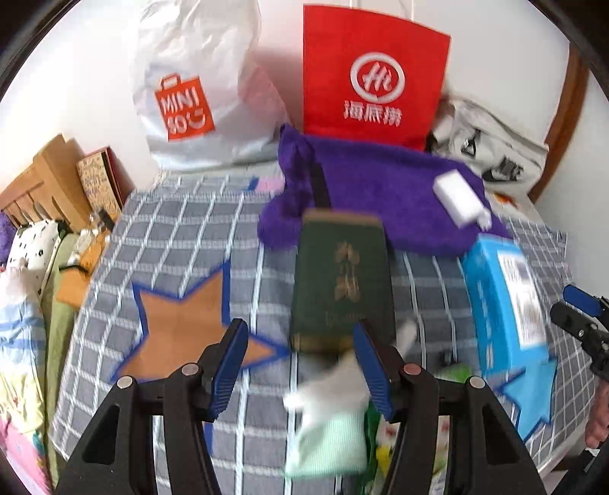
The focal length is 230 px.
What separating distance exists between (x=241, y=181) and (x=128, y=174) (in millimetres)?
501

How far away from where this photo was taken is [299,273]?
18.3cm

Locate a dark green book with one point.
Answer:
[343, 282]

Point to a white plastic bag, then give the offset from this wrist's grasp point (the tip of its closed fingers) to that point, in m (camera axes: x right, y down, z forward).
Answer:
(194, 88), offset (-0.133, -0.257, 0.079)

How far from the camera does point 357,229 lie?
20.4 cm

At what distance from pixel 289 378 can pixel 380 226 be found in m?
0.162

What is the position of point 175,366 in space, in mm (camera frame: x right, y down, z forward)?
(-121, 99, 187)

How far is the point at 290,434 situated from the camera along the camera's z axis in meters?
0.159

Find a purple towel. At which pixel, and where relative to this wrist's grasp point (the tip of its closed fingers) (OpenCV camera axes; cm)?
[381, 190], offset (12.1, -14.5, 19.4)

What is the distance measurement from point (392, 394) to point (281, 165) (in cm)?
29.7

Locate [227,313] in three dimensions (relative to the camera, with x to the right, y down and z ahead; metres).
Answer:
(-0.073, 0.049, 0.222)

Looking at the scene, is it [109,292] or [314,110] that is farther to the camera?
[314,110]

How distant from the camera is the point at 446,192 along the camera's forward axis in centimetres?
29.0

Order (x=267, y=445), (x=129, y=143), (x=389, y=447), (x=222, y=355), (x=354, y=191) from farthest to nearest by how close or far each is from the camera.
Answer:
(x=129, y=143)
(x=354, y=191)
(x=267, y=445)
(x=389, y=447)
(x=222, y=355)

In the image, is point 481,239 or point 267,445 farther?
point 481,239

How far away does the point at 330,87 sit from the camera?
0.284 m

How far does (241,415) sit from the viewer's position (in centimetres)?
16.8

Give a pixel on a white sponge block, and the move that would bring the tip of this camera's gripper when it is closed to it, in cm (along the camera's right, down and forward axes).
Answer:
(455, 198), offset (22.9, -13.2, 15.1)

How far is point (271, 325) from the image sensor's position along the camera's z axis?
0.706 ft

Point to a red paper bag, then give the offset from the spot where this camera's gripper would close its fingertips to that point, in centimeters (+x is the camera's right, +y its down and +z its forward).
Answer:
(373, 76), offset (11.0, -31.9, 12.5)

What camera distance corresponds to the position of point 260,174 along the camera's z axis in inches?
13.54

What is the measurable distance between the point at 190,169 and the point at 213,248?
7.26 inches
